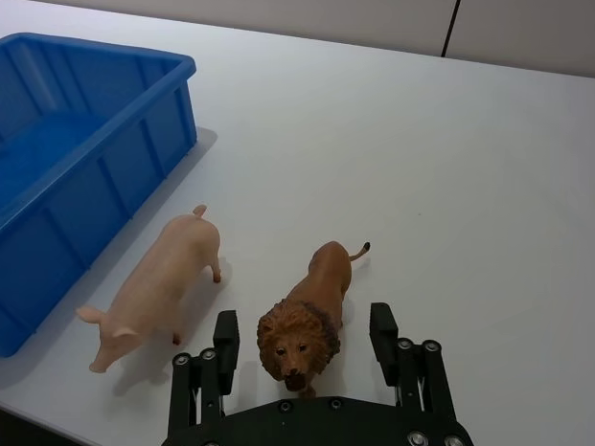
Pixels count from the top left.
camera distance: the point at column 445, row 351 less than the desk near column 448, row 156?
yes
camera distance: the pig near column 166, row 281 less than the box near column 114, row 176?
yes
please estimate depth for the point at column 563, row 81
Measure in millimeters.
about 398 mm
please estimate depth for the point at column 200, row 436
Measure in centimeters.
about 10.3 cm
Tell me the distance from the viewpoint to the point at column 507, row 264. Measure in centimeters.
about 24.7 cm
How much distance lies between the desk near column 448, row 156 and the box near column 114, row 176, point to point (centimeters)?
about 26.2 cm
